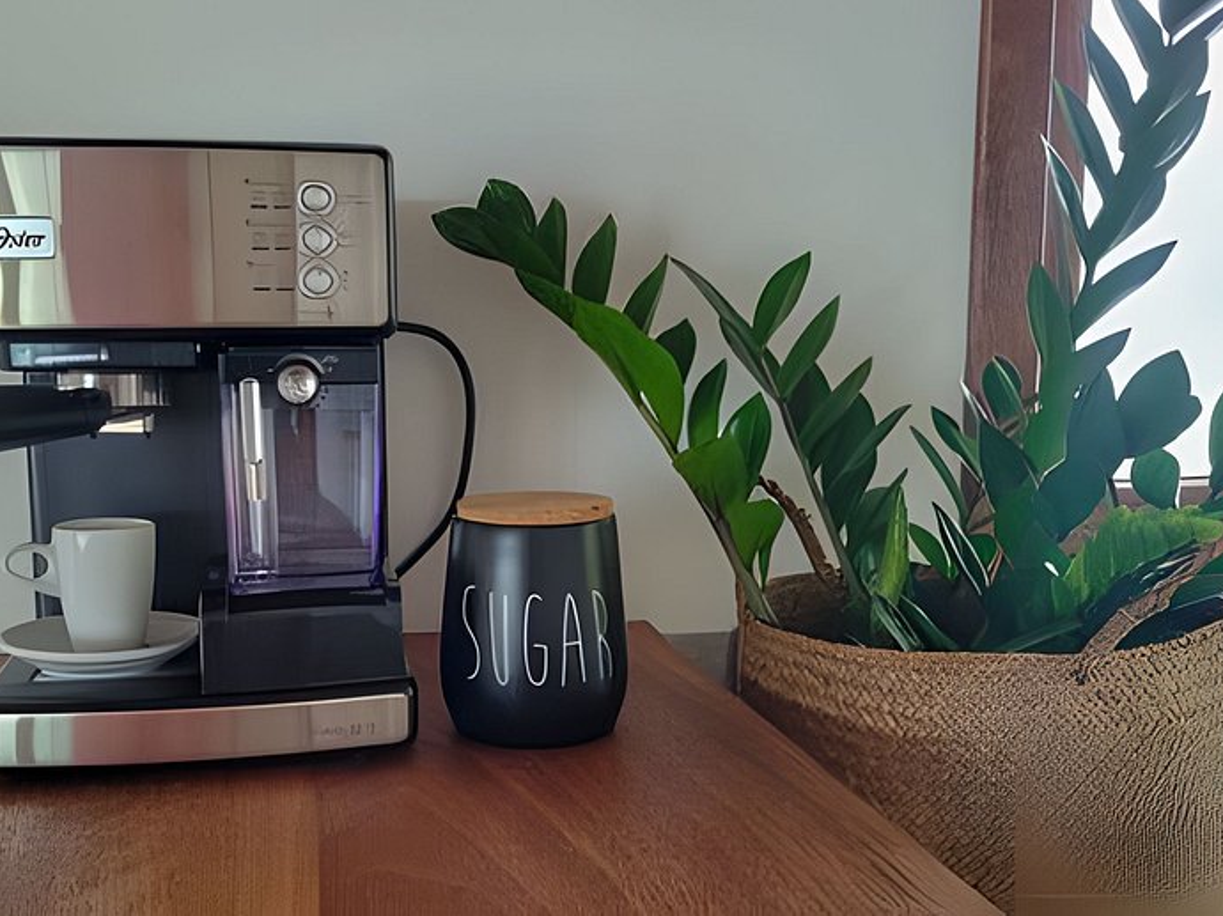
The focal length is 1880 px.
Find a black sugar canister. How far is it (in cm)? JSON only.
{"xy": [534, 619], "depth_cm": 96.6}
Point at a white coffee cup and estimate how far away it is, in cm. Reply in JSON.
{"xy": [96, 580], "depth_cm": 97.0}
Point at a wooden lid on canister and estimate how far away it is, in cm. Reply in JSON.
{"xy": [534, 507], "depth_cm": 98.0}
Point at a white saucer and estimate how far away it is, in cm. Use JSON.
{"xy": [96, 665], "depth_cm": 96.1}
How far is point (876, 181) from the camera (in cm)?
128.3
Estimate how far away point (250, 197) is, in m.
0.97
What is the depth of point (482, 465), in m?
1.24
